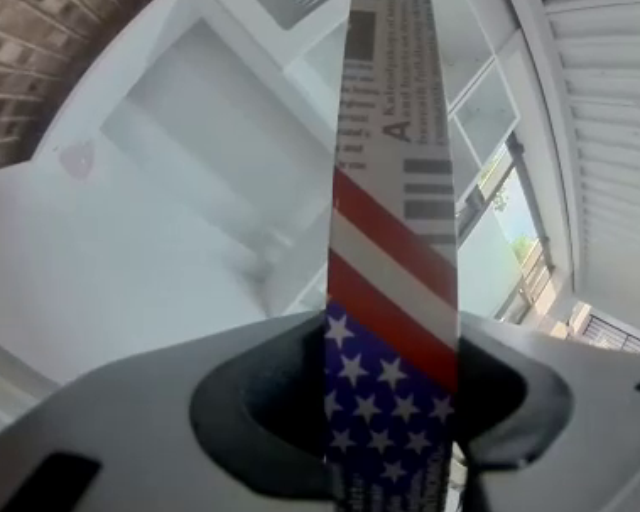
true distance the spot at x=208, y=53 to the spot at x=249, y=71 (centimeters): 13.1
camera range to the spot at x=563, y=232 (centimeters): 218.4
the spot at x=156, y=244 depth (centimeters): 73.0
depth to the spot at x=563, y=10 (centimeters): 58.6
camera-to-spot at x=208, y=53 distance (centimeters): 57.2
